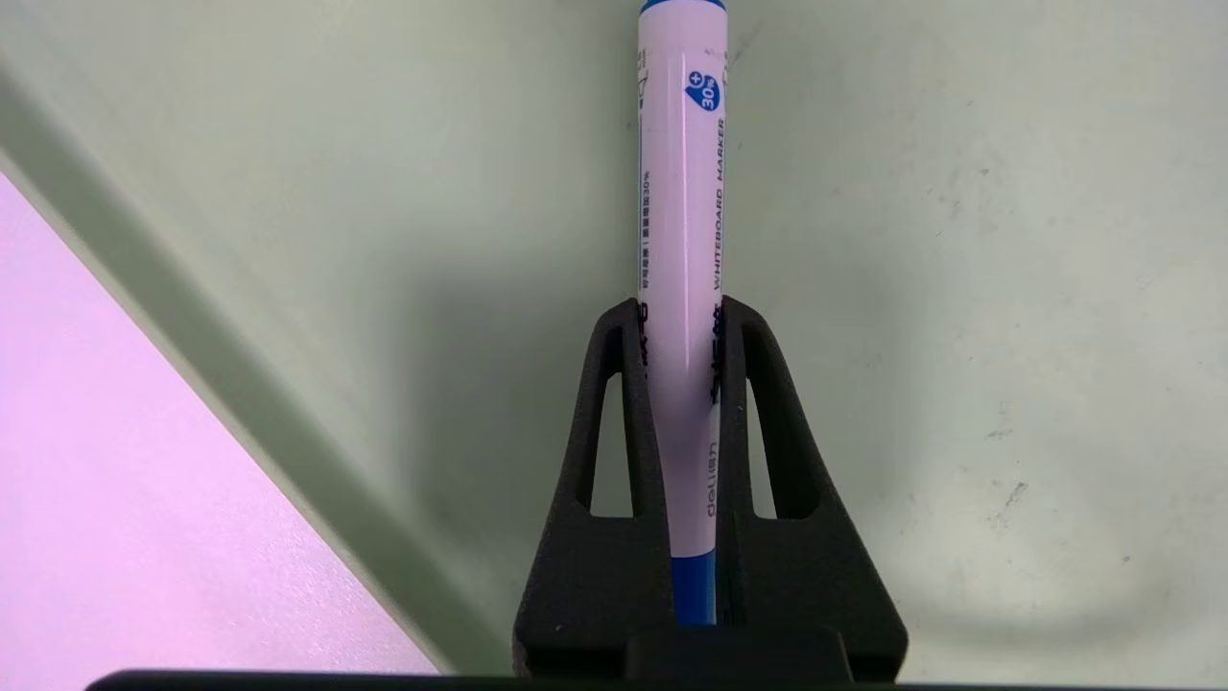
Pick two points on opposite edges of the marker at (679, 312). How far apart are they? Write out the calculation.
Physical span ≈ 1.3 cm
Edges: (642, 312), (720, 312)
Apparent span = 720 - 642 = 78 px
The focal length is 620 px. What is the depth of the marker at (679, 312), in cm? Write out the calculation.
Distance = focal length × physical span / apparent span = 620 × 1.3 / 78 = 10.3 cm
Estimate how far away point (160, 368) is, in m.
0.128
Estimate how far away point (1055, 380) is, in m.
0.134
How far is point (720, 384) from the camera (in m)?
0.100
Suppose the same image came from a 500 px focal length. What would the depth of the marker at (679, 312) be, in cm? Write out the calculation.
Distance = focal length × physical span / apparent span = 500 × 1.3 / 78 = 8.3 cm
